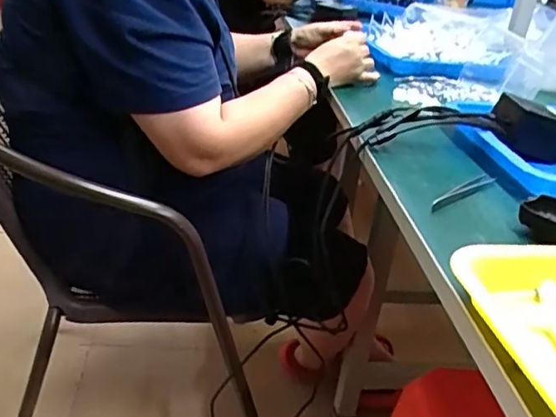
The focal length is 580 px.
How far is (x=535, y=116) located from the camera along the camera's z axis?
67.4 centimetres

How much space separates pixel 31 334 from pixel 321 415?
2.488ft

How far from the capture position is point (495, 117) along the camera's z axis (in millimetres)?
699

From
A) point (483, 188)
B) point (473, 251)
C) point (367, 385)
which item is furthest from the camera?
point (367, 385)

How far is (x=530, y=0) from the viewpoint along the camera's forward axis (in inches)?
46.31

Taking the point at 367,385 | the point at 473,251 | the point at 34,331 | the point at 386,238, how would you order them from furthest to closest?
the point at 34,331 > the point at 367,385 > the point at 386,238 > the point at 473,251

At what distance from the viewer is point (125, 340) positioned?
145.0cm

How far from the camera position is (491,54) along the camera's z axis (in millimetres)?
1141

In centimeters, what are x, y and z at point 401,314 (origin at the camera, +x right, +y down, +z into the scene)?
(32.0, 27.4, 151.1)

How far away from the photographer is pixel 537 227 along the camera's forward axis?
1.777 ft

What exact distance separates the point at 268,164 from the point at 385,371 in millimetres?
590

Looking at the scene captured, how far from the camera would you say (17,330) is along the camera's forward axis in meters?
1.497

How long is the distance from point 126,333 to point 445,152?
1.001 metres

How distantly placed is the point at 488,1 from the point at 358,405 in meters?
1.660

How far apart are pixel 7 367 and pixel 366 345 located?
2.750 feet

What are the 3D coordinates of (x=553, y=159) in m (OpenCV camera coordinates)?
(0.327, -0.059, 0.696)

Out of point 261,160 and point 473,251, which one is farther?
point 261,160

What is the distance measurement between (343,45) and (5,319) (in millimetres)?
1158

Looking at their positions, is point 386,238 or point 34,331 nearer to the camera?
point 386,238

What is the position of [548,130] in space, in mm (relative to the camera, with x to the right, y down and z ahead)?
(315, -91, 682)

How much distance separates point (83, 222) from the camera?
2.740 feet

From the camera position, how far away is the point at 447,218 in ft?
1.788

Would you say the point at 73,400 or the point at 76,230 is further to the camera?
the point at 73,400
